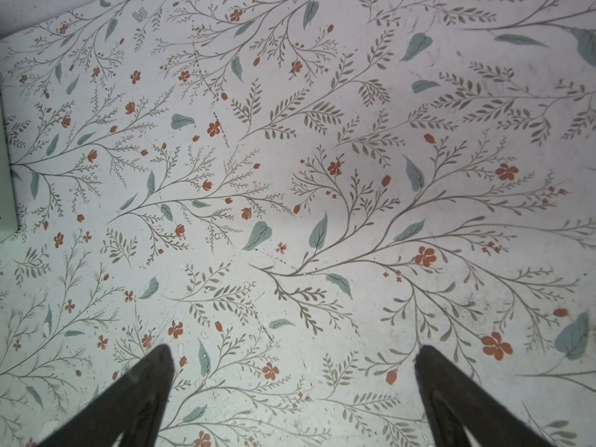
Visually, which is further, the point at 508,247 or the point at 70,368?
the point at 70,368

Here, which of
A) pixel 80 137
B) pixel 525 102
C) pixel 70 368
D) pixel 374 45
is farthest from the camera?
pixel 80 137

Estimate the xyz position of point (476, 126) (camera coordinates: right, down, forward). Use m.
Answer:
(0.153, -0.078, 0.215)

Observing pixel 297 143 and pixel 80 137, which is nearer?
pixel 297 143

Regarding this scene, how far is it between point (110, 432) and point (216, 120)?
26.8cm

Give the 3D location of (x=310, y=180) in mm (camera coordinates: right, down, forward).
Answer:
(12, -40, 243)

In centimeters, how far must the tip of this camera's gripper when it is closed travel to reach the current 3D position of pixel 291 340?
13.9

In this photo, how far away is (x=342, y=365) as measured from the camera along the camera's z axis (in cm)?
21.3

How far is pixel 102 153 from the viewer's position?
0.310 m

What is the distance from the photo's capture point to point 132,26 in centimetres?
32.9

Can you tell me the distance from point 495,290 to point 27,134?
0.583m

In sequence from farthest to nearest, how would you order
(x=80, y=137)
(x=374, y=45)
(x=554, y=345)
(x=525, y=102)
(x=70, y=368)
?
(x=80, y=137) > (x=70, y=368) > (x=374, y=45) > (x=525, y=102) > (x=554, y=345)

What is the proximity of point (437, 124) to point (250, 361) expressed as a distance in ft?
0.859

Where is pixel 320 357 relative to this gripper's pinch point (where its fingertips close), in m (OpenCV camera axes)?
(0.020, 0.058, 0.122)

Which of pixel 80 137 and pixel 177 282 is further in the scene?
pixel 80 137

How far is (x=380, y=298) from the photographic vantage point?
0.214 m

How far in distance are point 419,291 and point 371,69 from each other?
0.197 m

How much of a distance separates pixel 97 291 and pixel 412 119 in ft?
1.225

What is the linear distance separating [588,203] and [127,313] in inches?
16.66

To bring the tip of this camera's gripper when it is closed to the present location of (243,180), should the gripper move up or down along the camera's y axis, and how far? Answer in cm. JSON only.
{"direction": "up", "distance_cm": 9.1}

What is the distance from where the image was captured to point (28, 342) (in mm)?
295

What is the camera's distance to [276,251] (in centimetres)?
24.0

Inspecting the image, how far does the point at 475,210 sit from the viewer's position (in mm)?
206

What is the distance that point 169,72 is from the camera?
0.303m

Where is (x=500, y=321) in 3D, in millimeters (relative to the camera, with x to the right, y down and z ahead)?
(153, 69, 192)

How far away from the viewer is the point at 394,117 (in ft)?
0.761

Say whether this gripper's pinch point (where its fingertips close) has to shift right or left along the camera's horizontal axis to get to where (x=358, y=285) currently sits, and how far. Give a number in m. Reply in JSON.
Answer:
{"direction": "right", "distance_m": 0.053}
